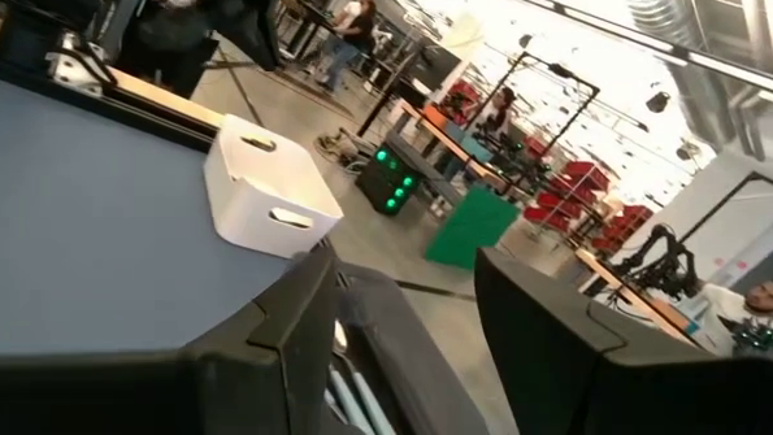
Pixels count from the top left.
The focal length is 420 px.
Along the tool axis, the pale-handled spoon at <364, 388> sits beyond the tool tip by 0.22 m.
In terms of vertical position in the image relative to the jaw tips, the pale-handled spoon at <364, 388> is further down.
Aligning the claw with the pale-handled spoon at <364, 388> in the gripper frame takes 0.01 m left and 0.26 m down.
